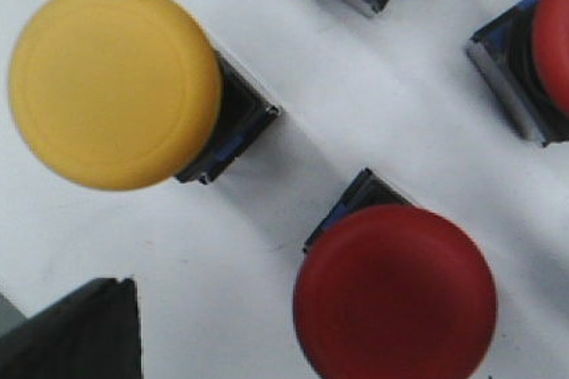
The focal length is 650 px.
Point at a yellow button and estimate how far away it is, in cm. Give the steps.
Pixel: (116, 76)
Edge pixels: (9, 86), (220, 86)
Size in the image = 220 - 9 = 211 px
Actual size: about 3.7 cm
Depth = focal length * actual size / size in the image = 650 * 3.7 / 211 = 11.4 cm
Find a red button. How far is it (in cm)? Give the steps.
Pixel: (393, 286)
Edge pixels: (323, 378), (466, 235)
Size in the image = sqrt((466 - 323)^2 + (378 - 235)^2) = 202 px
Actual size: about 3.8 cm
Depth = focal length * actual size / size in the image = 650 * 3.8 / 202 = 12.2 cm
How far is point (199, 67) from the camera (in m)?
0.118
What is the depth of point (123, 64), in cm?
11.7
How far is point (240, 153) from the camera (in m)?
0.182
